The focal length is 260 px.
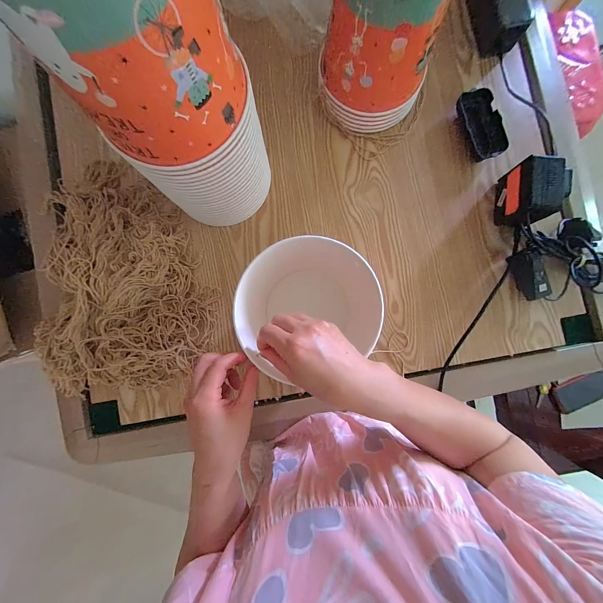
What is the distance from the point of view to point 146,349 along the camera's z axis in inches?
14.70

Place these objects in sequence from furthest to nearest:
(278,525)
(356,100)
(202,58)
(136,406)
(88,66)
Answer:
(136,406) > (356,100) > (278,525) > (202,58) > (88,66)

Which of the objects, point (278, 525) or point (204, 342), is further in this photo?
point (204, 342)

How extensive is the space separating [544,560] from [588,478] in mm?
833

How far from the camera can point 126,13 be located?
0.15m

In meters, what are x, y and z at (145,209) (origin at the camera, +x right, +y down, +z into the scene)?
(-0.250, -0.148, 0.412)

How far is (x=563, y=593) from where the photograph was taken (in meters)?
0.16

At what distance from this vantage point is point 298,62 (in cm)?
43.5

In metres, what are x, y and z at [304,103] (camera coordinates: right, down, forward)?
(0.006, -0.336, 0.435)

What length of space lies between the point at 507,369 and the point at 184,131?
99.6 centimetres

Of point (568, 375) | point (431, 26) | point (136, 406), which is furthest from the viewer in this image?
point (568, 375)

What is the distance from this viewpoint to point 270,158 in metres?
0.43

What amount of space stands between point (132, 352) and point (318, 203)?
0.37m

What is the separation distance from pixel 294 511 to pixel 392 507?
0.10 m

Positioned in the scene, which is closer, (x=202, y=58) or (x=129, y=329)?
(x=202, y=58)

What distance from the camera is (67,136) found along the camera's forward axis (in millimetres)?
413

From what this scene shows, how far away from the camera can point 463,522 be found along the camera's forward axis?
0.21m

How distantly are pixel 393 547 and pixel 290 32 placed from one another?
2.256 feet

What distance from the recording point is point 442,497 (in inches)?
9.09

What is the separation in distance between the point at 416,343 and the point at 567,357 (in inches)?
21.79

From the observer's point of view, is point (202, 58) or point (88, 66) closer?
point (88, 66)

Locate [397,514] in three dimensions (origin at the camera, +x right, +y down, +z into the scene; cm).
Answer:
(8.7, 19.2, 23.1)

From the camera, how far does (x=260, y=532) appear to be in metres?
0.26
